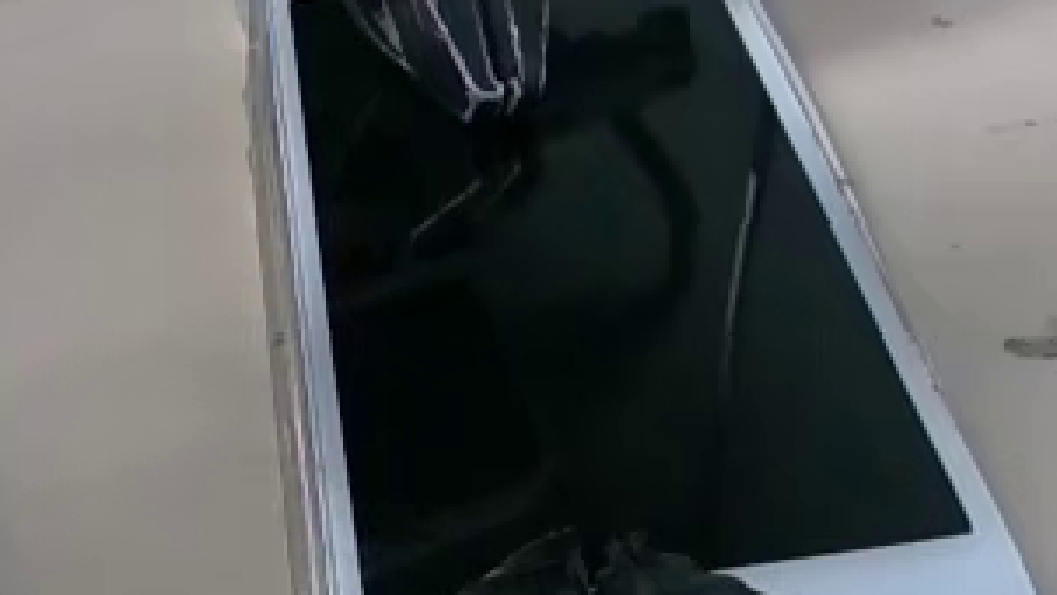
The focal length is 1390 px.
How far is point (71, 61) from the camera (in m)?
0.17
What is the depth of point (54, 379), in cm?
13.8
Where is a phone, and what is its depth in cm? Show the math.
Pixel: (530, 400)
Endpoints: (278, 404), (920, 349)
Apparent size = √((920 - 278)² + (404 - 349)²) = 644 px
True size ≈ 6.3 cm
Distance = focal length × true size / apparent size = 1390 × 6.3 / 644 = 13.6 cm
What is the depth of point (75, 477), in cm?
13.2
